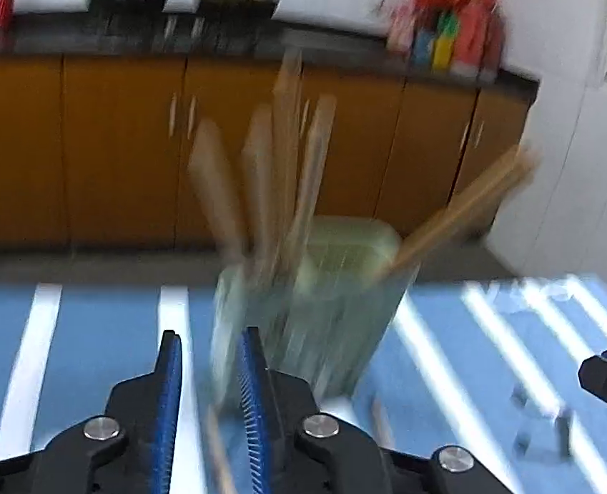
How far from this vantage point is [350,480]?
6.5cm

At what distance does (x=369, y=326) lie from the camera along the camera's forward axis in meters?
0.327

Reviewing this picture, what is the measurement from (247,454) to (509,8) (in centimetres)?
226.7

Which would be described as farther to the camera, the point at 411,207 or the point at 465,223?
the point at 411,207

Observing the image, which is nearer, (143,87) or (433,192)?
(143,87)

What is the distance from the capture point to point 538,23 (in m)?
1.659

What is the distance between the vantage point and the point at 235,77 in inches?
50.89

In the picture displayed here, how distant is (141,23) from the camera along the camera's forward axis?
1320 mm

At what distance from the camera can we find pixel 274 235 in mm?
238

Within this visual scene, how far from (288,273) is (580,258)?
1823 mm

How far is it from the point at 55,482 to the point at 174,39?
1420 millimetres

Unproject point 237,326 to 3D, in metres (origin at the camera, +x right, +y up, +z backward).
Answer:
(-0.041, -0.051, -0.277)

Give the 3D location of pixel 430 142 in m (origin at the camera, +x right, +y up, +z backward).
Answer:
(0.520, 0.405, -1.696)

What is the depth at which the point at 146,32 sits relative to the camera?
127.4 cm

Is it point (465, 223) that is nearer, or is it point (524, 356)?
point (465, 223)

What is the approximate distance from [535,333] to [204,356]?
1.409 ft

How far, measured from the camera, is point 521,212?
1.929m
